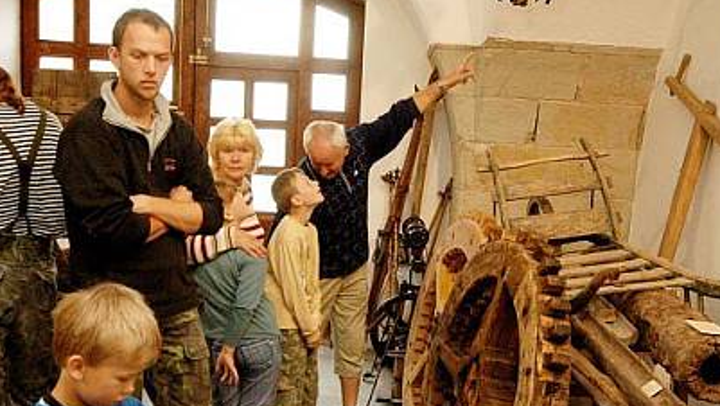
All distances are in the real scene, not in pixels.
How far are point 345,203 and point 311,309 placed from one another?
791 millimetres

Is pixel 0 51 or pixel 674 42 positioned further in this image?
pixel 0 51

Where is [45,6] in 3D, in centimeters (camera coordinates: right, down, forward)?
(-238, -149, 722)

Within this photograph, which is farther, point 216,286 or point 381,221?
point 381,221

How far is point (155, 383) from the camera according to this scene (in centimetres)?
335

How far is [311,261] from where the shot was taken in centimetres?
417

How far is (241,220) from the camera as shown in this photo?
3821 mm

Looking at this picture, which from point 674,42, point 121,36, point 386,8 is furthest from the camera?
point 386,8

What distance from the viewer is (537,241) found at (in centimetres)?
345

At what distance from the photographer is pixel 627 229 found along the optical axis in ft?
19.9

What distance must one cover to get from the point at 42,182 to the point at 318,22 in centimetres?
409

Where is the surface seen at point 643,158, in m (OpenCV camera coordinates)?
(1.77, -0.27, 5.79)

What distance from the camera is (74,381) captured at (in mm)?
1965

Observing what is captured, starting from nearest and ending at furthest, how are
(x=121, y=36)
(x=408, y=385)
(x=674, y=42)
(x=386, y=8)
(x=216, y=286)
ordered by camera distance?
(x=121, y=36)
(x=216, y=286)
(x=408, y=385)
(x=674, y=42)
(x=386, y=8)

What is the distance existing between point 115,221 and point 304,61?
172 inches

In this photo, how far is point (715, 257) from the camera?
4733 mm

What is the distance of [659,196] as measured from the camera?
18.1 ft

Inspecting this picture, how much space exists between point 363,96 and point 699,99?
2.50m

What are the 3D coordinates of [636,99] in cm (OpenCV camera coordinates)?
(172, -64, 579)

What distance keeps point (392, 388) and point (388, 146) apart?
1.61 meters

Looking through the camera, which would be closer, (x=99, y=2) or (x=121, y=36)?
(x=121, y=36)

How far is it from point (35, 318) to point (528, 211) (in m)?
2.72

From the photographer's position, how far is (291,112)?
23.9 ft
